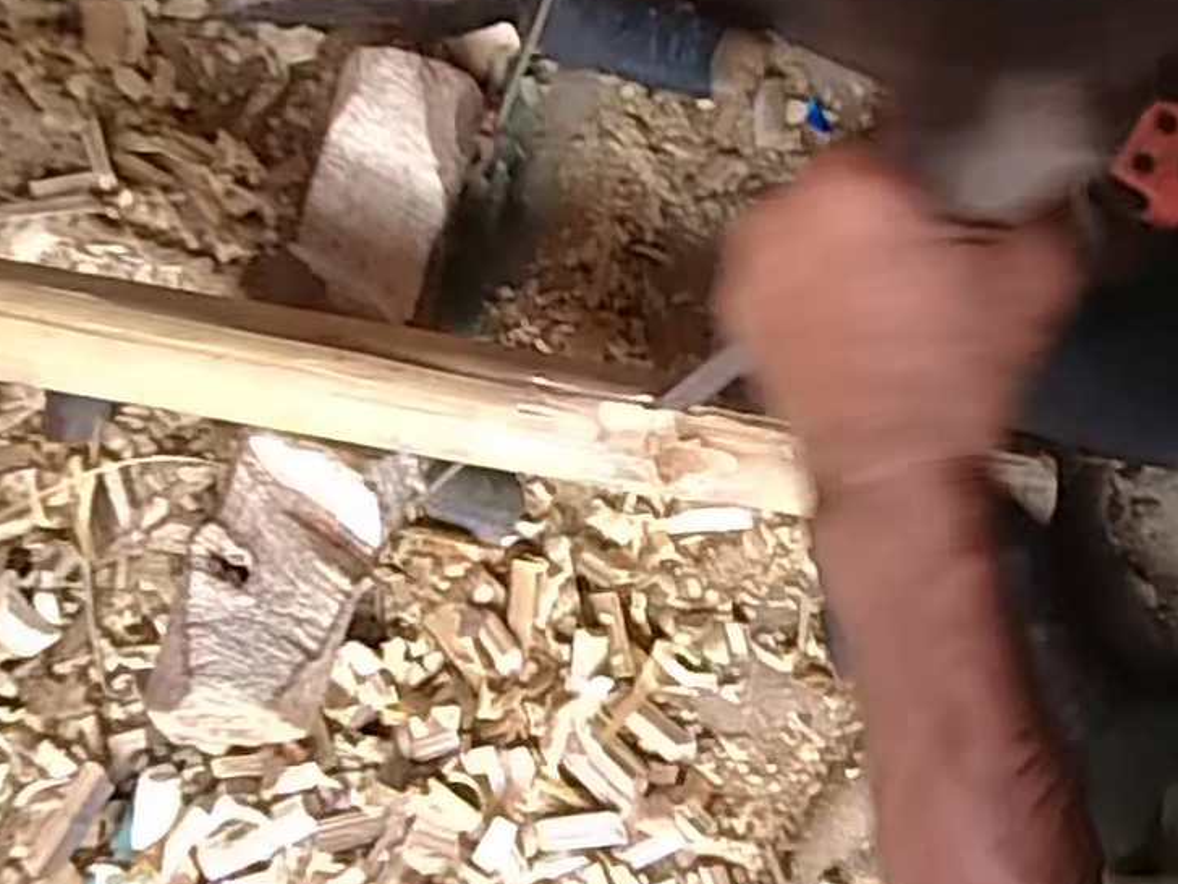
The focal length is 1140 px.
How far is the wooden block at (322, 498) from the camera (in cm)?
54.5
